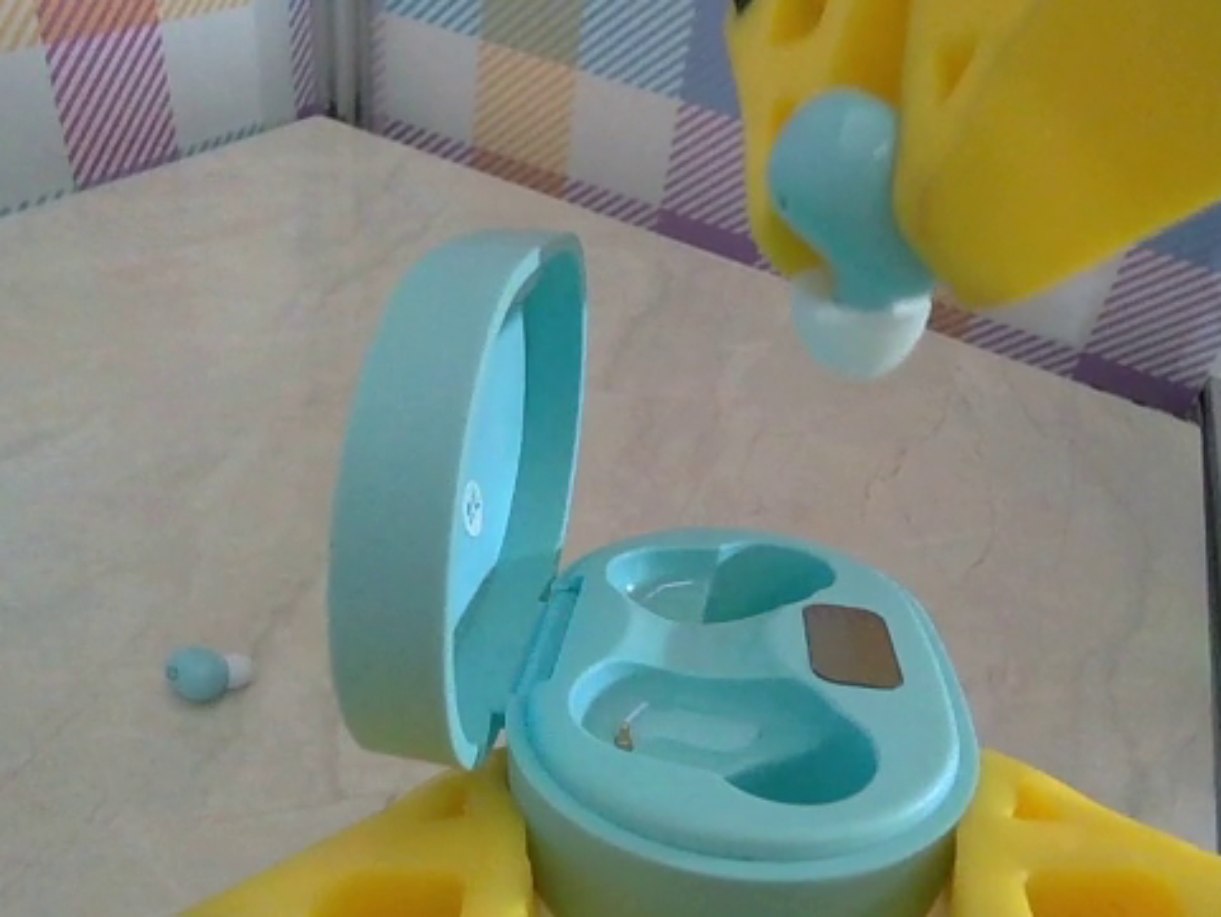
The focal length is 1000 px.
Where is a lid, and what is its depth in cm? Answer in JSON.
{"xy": [465, 417], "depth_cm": 6.4}
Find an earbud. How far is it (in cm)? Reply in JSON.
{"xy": [201, 674], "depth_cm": 34.0}
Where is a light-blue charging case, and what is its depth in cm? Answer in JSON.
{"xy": [732, 712], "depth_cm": 8.6}
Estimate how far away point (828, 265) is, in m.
0.090
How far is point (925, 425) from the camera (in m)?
0.593
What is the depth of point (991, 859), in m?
0.068
